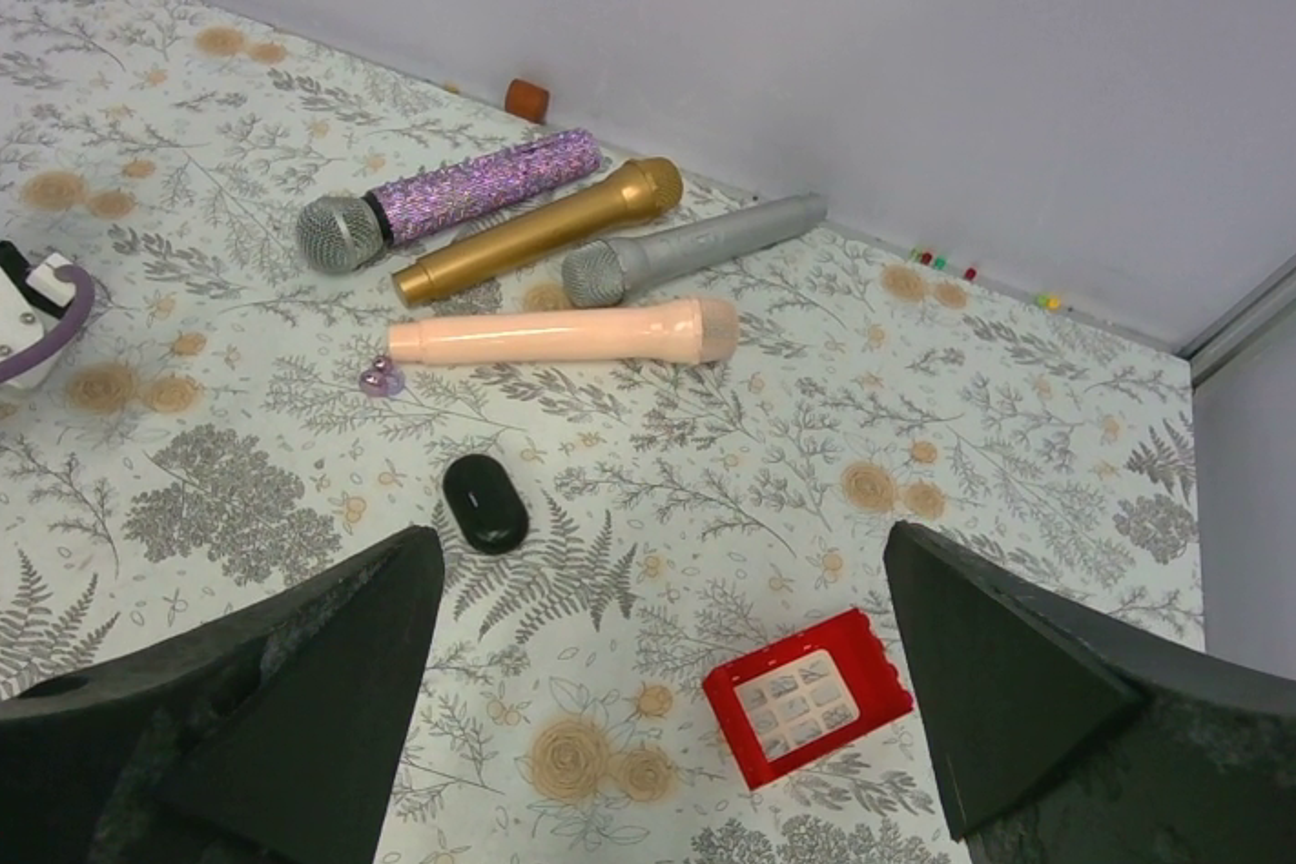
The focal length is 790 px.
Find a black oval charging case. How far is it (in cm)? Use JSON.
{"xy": [485, 502], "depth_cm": 46.5}
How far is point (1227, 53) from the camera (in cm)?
49.6
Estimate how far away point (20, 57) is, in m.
0.615
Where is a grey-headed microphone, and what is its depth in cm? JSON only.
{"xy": [618, 265], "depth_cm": 55.1}
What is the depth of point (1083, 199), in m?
0.605
